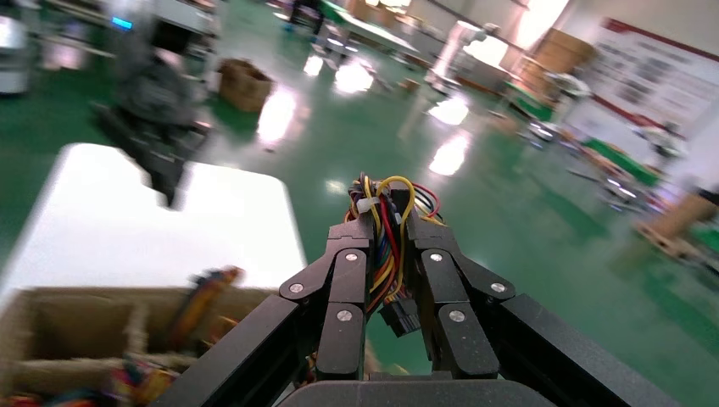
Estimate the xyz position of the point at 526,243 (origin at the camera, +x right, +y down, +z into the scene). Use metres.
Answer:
(1.529, 0.338, 3.427)

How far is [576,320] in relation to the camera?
275.4cm

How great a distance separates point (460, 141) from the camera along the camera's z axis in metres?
4.955

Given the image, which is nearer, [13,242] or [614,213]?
[13,242]

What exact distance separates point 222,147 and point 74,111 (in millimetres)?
867

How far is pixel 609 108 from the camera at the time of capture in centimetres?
539.1

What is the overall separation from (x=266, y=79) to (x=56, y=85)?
4.638 feet

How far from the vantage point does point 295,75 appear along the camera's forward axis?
168.48 inches

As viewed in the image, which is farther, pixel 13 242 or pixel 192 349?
pixel 13 242

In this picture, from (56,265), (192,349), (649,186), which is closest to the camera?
(192,349)

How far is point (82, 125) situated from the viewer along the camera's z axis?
2.158 meters

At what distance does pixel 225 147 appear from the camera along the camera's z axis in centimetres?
260.5

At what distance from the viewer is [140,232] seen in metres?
0.825

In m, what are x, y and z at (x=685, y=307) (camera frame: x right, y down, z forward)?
(3.228, 0.999, 3.660)

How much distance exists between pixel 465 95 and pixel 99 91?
6511mm

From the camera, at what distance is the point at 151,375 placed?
37.9cm

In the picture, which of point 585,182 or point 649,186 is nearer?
point 649,186

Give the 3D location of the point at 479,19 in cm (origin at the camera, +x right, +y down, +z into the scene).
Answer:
(207.9, -335.0, 653.2)

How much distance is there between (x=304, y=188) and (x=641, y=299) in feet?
10.822

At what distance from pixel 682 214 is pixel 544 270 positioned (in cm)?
225.5

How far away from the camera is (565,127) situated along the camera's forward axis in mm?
5899

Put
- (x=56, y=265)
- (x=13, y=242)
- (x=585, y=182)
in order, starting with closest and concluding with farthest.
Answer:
1. (x=56, y=265)
2. (x=13, y=242)
3. (x=585, y=182)

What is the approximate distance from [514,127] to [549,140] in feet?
3.101
